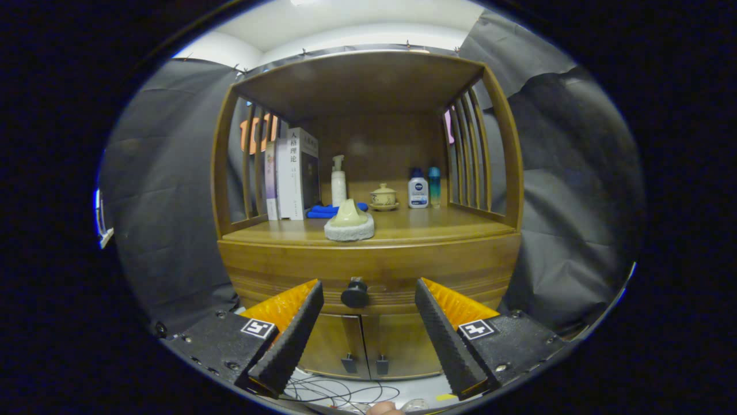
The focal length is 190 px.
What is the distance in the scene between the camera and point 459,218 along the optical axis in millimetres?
362

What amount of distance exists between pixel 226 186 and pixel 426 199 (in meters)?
0.525

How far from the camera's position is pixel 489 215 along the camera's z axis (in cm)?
33.2

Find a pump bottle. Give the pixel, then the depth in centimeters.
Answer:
(339, 182), 53.9 centimeters

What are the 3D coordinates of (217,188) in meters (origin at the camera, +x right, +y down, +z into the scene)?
(-0.290, -0.047, 0.250)

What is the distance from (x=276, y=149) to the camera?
0.411 meters

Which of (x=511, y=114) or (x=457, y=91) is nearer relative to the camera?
(x=511, y=114)

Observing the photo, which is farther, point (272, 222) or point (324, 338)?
point (272, 222)

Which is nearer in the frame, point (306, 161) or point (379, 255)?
point (379, 255)

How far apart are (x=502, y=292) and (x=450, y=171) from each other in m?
0.426

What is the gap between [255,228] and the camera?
0.338 metres

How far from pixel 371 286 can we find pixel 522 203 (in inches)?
11.38

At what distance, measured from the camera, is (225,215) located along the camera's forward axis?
0.901ft

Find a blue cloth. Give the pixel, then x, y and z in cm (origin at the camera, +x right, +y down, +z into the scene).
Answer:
[328, 210], at (-11.4, 0.0, 45.8)

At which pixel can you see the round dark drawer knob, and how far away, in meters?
[354,292], 0.213 meters

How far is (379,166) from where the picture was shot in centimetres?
57.6

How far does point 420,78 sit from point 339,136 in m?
0.343

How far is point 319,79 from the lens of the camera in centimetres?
29.6

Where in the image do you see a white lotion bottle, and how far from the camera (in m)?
(418, 188), 0.546 m

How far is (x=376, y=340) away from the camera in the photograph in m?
0.268

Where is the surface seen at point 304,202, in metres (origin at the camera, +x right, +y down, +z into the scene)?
(-0.176, -0.025, 0.449)

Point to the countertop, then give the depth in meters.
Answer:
(438, 226), 0.311 meters

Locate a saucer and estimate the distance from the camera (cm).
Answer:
(383,207), 51.2 cm
